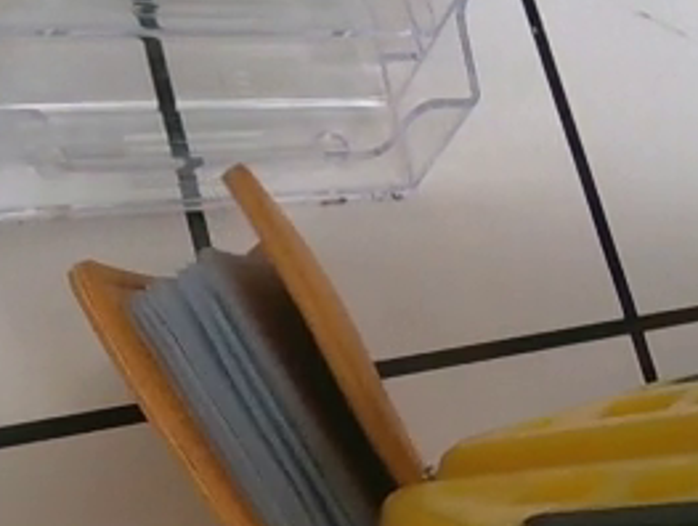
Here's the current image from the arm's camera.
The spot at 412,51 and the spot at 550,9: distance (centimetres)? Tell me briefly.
From the spot at 412,51 to the spot at 550,9 it is 4.5 centimetres.
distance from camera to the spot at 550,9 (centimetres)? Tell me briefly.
The spot at 550,9 sits 27.8 centimetres from the camera.
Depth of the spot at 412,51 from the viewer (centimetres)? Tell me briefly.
Relative to the camera, the spot at 412,51 sits at a depth of 25.3 centimetres.
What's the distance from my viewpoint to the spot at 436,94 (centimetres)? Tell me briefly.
The spot at 436,94 lies at roughly 25.2 centimetres from the camera.
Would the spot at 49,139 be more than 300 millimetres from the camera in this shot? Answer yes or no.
no
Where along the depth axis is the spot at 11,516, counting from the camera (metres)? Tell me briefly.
The distance from the camera to the spot at 11,516 is 0.180 metres.
